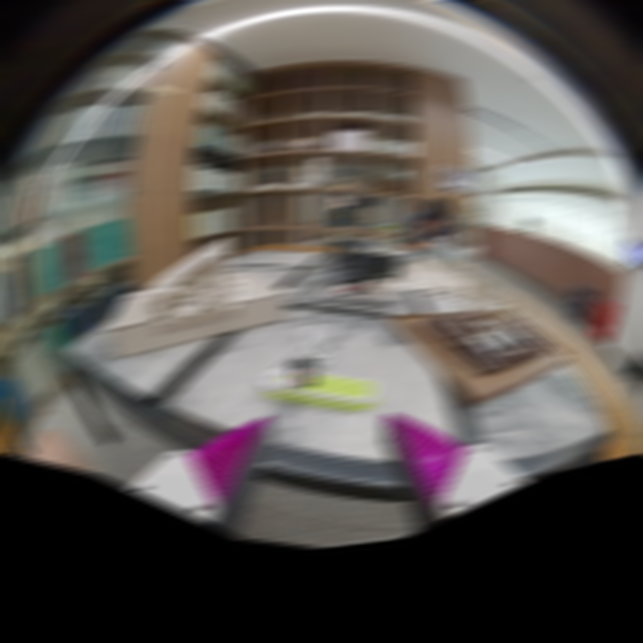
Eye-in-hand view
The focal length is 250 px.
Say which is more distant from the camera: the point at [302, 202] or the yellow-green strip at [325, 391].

The point at [302, 202].

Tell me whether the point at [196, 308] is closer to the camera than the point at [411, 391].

No.

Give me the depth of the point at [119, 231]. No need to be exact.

Approximately 1483 mm.

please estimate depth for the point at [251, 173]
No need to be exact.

Approximately 3000 mm.

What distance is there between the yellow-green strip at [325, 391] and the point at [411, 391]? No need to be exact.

Approximately 185 mm.

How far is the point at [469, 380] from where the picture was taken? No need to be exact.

Approximately 504 mm.

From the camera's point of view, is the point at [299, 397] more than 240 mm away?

Yes.

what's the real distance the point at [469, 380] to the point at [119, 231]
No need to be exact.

Approximately 2467 mm.

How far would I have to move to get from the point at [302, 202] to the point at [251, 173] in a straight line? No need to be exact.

Approximately 877 mm.

